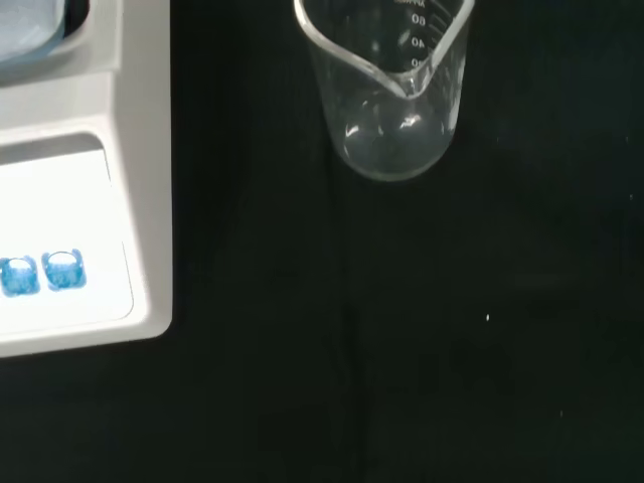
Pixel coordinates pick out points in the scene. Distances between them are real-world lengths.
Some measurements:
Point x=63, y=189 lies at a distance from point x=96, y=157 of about 0.016 m.
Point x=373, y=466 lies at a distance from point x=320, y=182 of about 0.107 m.
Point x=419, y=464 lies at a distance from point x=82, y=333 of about 0.120 m.
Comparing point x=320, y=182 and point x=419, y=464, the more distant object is point x=320, y=182.
